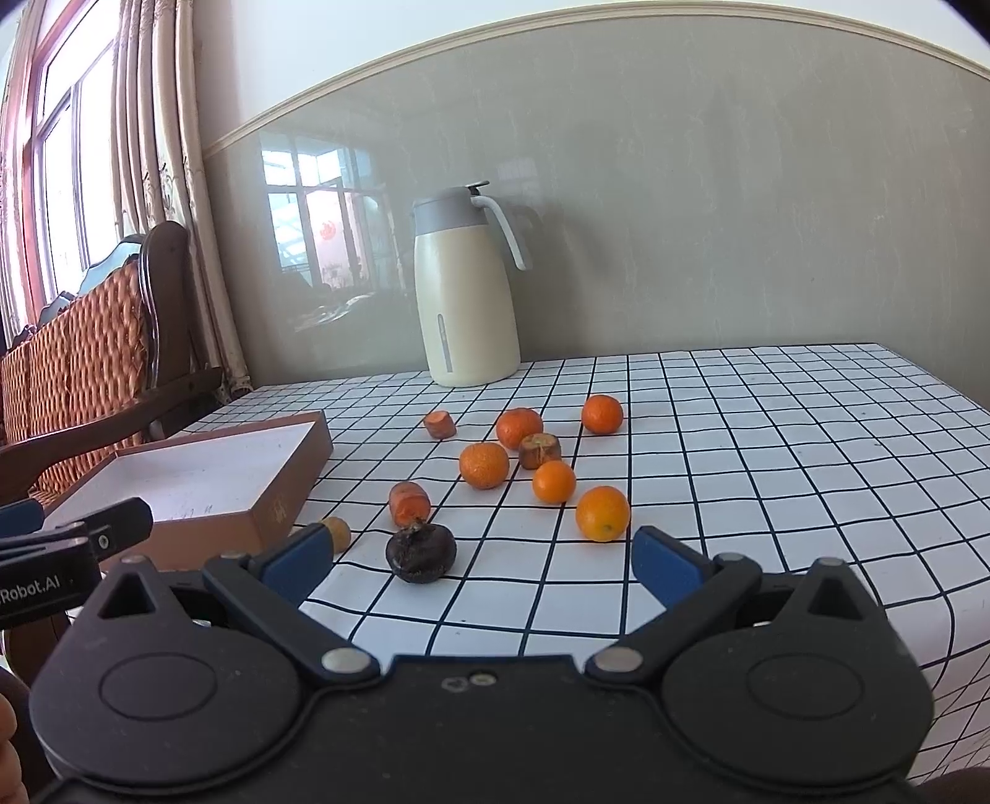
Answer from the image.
Operator: Does the box at column 235, row 487 come before or after the image centre in a right-to-left scan? Return JSON.
Robot: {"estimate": "after"}
Operator: A vertical partition drawn in the image halfway between the dark round fruit at column 421, row 554 and the orange at column 603, row 506 splits the picture in two. Which part holds the orange at column 603, row 506: right or left? Return JSON.
Robot: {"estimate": "right"}
Operator: Suppose the box at column 235, row 487 gets nudged to the left in the picture; would it end up more centred? Return JSON.
Robot: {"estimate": "no"}
Operator: If the two objects were actually the same size, which would look bigger in the image, the cream thermos jug or the dark round fruit at column 421, row 554? Return JSON.
Robot: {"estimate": "the dark round fruit"}
Operator: From the camera's view, which side of the dark round fruit at column 421, row 554 should you push, left or right, to slide it away from the orange at column 603, row 506? Return JSON.
Robot: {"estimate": "right"}
Operator: To make the orange at column 603, row 506 as far from the camera as the cream thermos jug, which way would the orange at column 603, row 506 need to move, away from the camera or toward the camera? Return JSON.
Robot: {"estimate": "away from the camera"}
